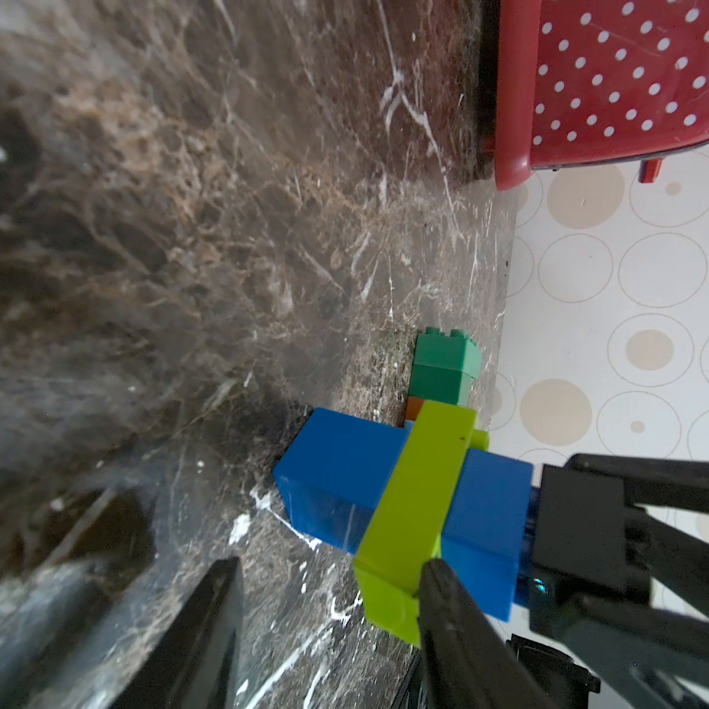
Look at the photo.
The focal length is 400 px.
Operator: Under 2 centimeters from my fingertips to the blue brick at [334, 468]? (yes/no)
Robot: No
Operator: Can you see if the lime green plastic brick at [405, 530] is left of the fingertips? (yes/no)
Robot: No
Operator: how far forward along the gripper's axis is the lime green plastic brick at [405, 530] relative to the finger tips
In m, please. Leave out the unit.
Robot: 0.015
